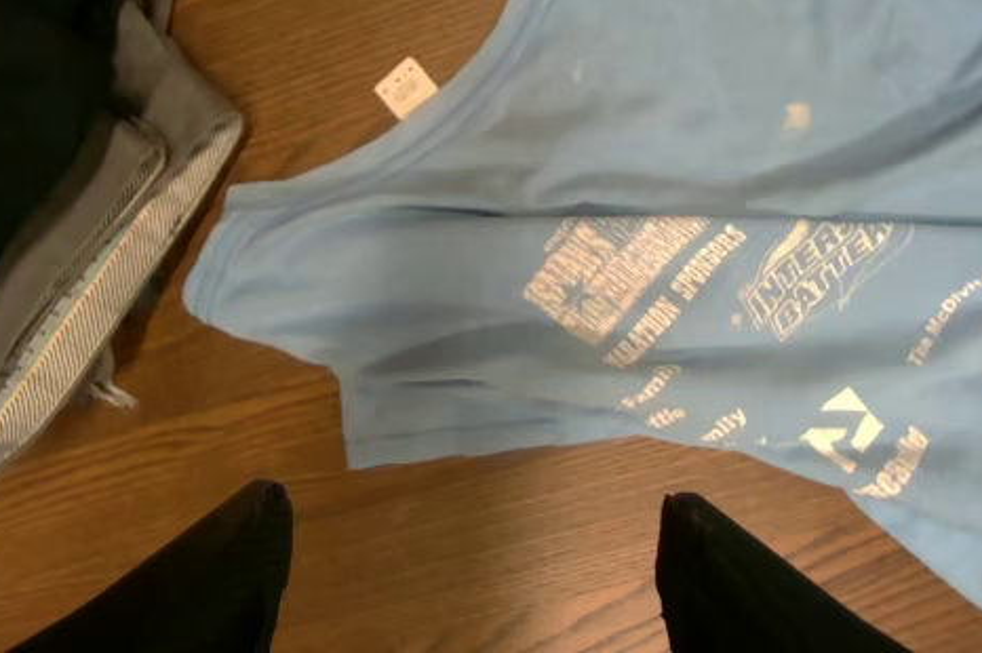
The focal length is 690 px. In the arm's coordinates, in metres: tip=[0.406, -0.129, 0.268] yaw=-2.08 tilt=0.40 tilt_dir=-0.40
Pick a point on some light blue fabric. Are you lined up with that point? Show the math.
Light blue fabric: pixel (744, 224)
Where the gripper would land: (499, 306)
Error right in the image ≈ 0.127 m
Error up in the image ≈ 0.045 m
Image right, in the arm's axes = (cos(yaw), sin(yaw)) = (cos(-2.08), sin(-2.08)) = (-0.487, -0.873)
Image up, in the arm's axes = (-sin(yaw), cos(yaw)) = (0.873, -0.487)
Move = error right × image right + error up × image up = 0.127 × (-0.487, -0.873) + 0.045 × (0.873, -0.487) = (-0.023, -0.133) m
Goal = tip + move = (0.406, -0.129) + (-0.023, -0.133) = (0.383, -0.262) m
Length of the move = √((-0.023)² + (-0.133)²) = 0.135 m
Lined up (within 0.02 m)? 0.135 ≥ 0.02, so no
